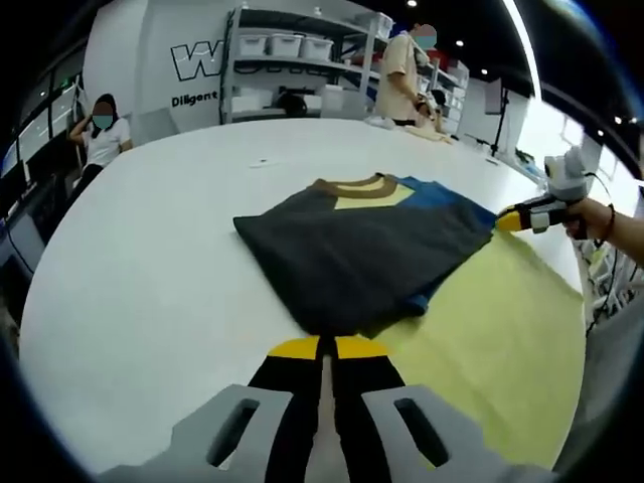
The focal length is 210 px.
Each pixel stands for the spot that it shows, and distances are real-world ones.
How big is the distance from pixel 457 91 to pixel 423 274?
524.2 cm

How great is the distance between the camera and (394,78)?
3.395ft

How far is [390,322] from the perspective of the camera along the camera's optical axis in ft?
0.435

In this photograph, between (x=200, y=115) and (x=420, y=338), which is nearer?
(x=420, y=338)

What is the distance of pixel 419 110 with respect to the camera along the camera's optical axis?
1.112 meters

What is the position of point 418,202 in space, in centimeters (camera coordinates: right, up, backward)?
(12.7, 5.4, -27.7)

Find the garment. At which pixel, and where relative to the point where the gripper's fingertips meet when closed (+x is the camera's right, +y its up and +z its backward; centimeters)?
[362,242], offset (3.3, 5.0, -5.9)

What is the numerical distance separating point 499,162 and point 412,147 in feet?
3.720

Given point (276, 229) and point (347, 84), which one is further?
point (347, 84)

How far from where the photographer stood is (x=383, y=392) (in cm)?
5.8

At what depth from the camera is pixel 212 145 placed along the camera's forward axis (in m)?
0.451

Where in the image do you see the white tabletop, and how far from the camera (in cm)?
(151, 262), 15.0 cm

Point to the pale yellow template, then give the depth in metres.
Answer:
[493, 322], 0.134 metres

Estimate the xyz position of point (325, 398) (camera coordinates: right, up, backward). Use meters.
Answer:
(-0.001, -0.085, -0.092)

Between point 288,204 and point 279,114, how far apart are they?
202.7 centimetres

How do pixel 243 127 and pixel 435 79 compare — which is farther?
pixel 435 79

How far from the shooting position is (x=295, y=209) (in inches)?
9.00

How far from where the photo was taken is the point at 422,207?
264 mm

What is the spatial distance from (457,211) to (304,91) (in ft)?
9.245

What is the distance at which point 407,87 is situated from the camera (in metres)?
1.038

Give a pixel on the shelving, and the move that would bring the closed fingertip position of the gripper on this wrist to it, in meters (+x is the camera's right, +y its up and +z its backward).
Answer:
(292, 70), offset (-0.435, 2.180, -1.895)
